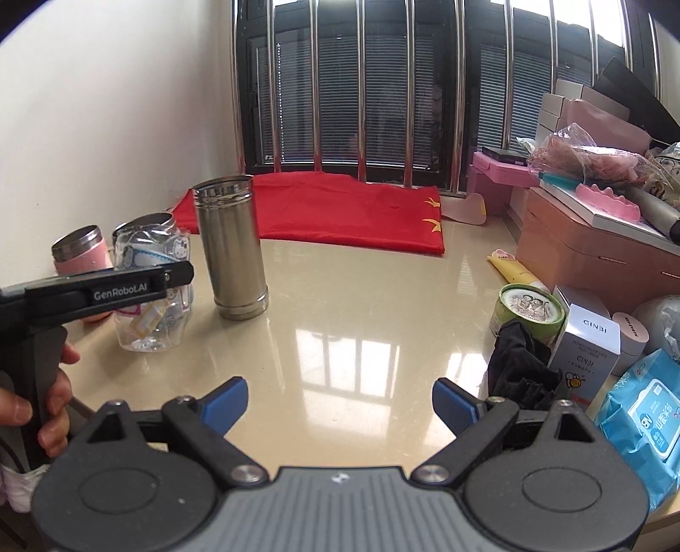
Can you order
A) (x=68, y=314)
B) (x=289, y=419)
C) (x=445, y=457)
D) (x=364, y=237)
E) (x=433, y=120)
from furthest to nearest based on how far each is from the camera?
(x=433, y=120)
(x=364, y=237)
(x=289, y=419)
(x=68, y=314)
(x=445, y=457)

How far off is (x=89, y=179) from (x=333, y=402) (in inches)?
28.67

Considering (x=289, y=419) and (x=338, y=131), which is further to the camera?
(x=338, y=131)

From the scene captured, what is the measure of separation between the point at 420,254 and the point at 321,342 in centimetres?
24.6

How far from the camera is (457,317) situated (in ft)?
1.105

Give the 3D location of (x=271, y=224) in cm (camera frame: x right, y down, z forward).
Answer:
(-12.9, -15.4, 56.6)

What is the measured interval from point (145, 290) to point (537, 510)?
191 mm

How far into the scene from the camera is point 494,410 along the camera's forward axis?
0.081 m

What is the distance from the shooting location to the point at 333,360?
0.287 m

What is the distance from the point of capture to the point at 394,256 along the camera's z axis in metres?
0.463

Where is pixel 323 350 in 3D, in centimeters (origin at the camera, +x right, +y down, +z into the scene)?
(-1.6, 4.1, 29.8)

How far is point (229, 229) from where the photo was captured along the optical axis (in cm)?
28.4

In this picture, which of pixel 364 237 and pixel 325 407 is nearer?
pixel 325 407

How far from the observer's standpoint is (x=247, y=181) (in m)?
0.279

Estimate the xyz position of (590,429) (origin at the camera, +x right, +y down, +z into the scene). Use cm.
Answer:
(6.8, 3.4, 6.2)

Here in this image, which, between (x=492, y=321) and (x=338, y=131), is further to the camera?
(x=338, y=131)

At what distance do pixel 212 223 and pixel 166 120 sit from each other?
28.22 inches

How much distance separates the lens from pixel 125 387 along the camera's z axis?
0.248 m

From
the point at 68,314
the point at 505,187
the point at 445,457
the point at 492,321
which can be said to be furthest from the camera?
the point at 505,187

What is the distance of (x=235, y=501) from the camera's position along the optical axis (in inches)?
1.84

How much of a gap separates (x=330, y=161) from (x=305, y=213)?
37.7 centimetres

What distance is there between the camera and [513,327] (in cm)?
24.3

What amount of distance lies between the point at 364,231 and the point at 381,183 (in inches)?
15.79
